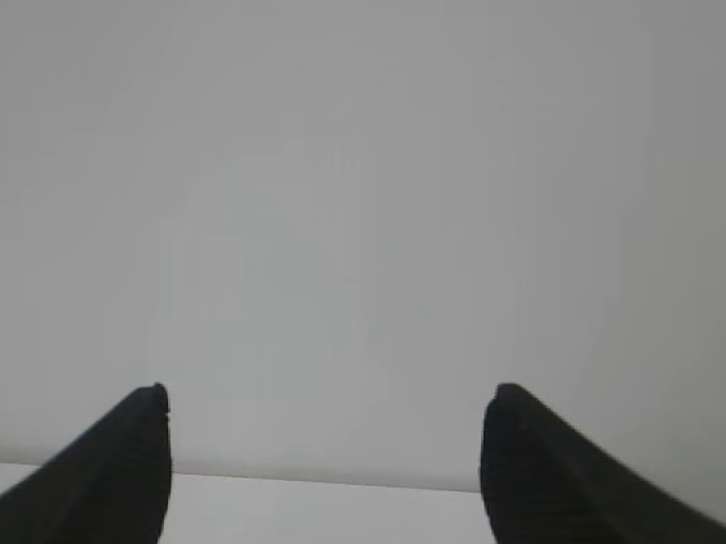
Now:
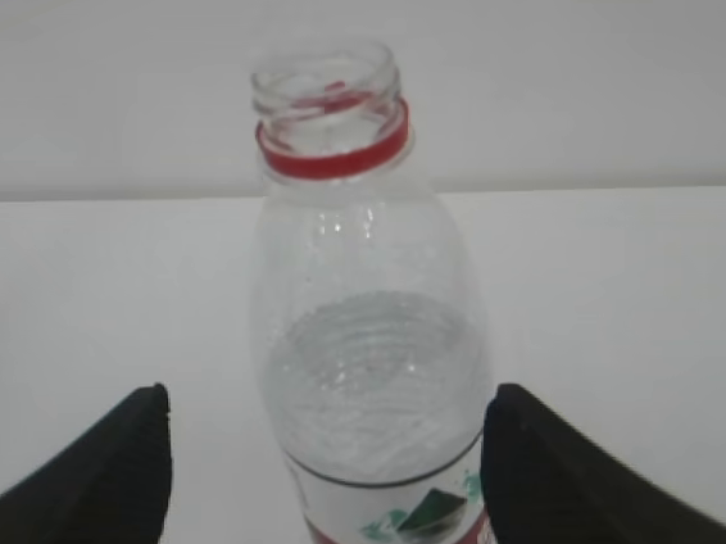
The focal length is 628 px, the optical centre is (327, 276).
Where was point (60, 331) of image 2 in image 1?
out of view
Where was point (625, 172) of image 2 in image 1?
[399, 477]
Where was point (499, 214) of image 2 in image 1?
[303, 513]
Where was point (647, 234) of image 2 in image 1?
[409, 542]
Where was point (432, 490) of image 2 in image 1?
out of view
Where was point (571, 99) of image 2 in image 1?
[359, 425]
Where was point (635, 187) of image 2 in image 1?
[405, 492]
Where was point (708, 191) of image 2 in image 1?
[455, 501]
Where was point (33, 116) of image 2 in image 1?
out of view
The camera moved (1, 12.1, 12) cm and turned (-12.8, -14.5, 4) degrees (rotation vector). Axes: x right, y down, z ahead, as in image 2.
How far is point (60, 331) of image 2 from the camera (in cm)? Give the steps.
Same point in image 1: out of view, so can't triangulate
Depth ≈ 42.4 cm
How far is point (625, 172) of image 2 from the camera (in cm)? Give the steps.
Same point in image 1: (399, 477)
Lens distortion: small
With the camera's turn undone = (399, 477) rotated by (12.8, 14.5, -4) degrees = (571, 327)
Disparity in y = 327 − 172 = 155 px
Pixels from centre = 327 − 276 = 51 px
Depth = (focal length × move down − pixels from centre × move ahead) ÷ disparity = (628 × 12.1 − 51 × 12) ÷ 155 = (7598.8 − 612) ÷ 155 = 6986.8 ÷ 155 = 45.1 cm
